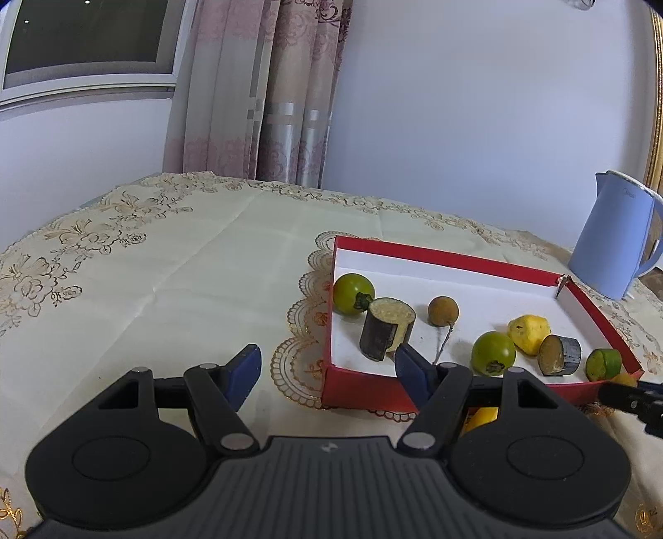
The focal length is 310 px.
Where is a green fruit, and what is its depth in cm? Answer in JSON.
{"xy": [493, 350], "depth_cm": 19.2}
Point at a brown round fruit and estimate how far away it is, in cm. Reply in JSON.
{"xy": [443, 309], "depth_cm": 24.4}
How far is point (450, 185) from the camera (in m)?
1.079
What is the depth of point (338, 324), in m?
0.241
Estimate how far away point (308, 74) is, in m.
0.799
